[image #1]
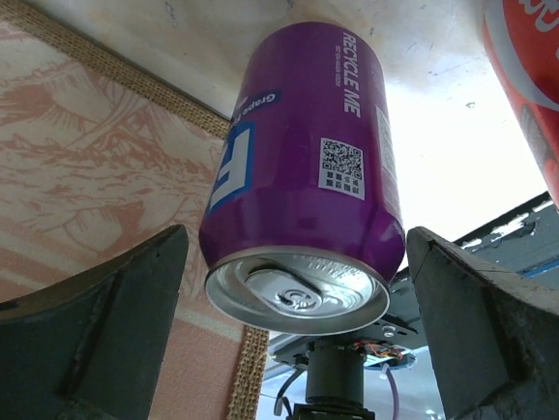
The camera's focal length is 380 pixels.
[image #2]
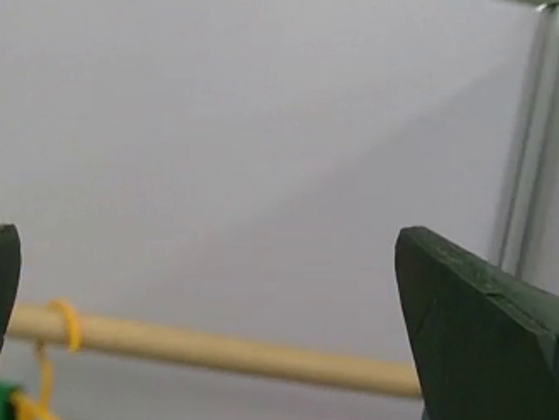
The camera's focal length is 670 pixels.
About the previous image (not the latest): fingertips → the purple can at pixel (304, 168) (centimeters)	5
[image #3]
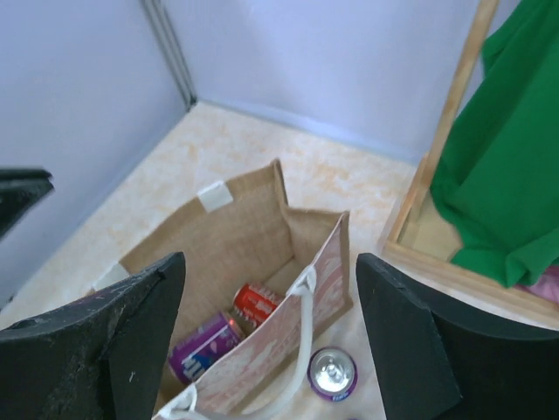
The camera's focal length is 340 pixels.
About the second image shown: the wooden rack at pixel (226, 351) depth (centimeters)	51
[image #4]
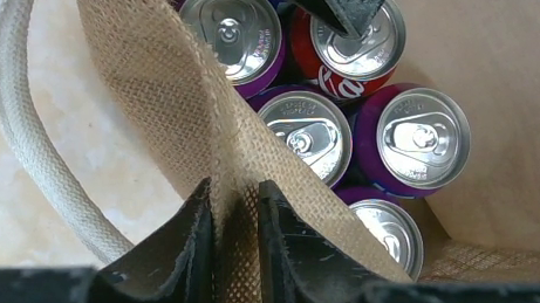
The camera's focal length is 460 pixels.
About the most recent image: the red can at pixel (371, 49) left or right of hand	right
